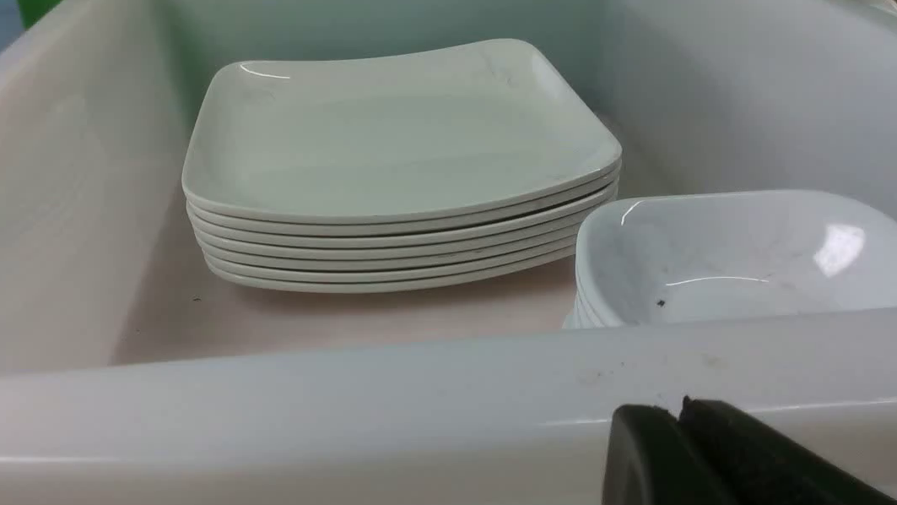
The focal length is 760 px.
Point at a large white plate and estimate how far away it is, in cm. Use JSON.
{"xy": [445, 133], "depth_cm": 47.1}
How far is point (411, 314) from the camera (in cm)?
39.6
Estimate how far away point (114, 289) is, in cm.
39.7
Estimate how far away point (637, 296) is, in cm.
26.7
